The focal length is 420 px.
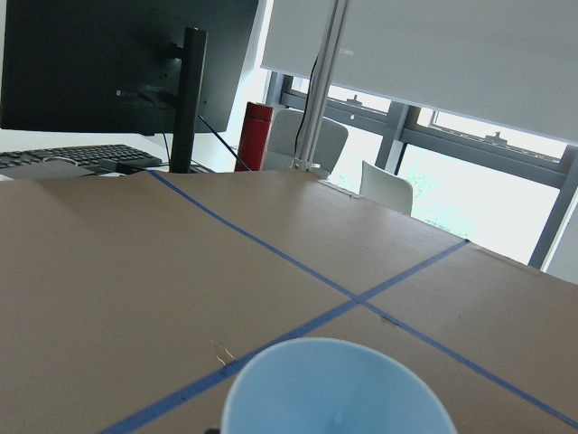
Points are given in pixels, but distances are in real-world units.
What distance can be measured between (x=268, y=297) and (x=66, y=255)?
0.632ft

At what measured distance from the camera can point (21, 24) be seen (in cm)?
55.3

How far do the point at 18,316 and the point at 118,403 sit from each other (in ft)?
0.362

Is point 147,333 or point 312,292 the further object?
point 312,292

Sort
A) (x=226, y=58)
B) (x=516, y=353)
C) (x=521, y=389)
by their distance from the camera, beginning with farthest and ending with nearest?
(x=226, y=58), (x=516, y=353), (x=521, y=389)

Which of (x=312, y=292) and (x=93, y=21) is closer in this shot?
(x=312, y=292)

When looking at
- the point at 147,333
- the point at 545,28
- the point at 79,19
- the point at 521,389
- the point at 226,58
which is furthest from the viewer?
the point at 545,28

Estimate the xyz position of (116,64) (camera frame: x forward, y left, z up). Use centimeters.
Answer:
(69.1, 28.6, 25.0)

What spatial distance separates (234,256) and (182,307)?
0.408 feet

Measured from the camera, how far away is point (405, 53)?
1.851 m

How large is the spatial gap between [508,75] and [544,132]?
0.860ft

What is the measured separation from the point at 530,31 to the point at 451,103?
1.231 ft

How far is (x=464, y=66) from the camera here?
1722 millimetres

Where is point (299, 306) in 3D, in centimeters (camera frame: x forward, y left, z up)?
(39.9, -1.0, -8.8)

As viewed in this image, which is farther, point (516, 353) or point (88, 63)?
point (88, 63)

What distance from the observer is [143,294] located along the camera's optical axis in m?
0.357

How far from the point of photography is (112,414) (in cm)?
23.8

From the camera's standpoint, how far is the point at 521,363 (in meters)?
0.399

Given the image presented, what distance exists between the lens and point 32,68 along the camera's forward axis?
1.922 feet

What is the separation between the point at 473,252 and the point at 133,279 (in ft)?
1.822

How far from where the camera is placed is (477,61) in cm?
169.1

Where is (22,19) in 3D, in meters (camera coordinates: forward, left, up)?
(0.551, 0.356, 0.261)

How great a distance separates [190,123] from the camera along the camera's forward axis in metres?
0.768
